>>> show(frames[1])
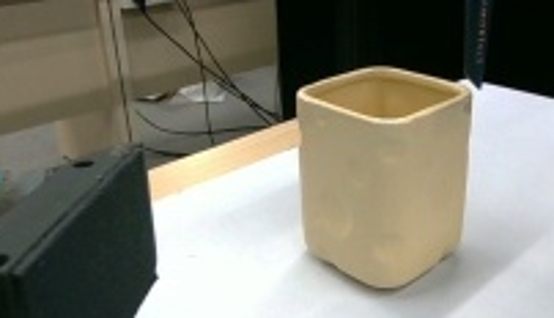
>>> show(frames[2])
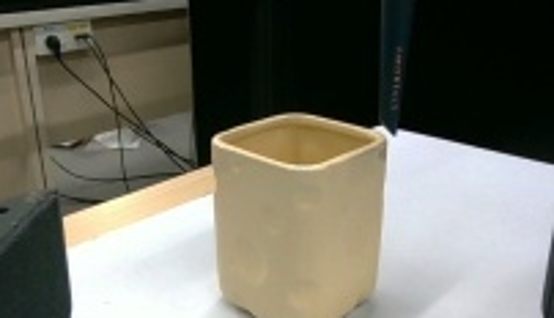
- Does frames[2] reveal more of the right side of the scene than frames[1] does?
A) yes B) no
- A
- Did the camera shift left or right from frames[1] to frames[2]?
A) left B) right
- B
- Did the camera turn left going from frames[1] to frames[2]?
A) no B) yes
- A
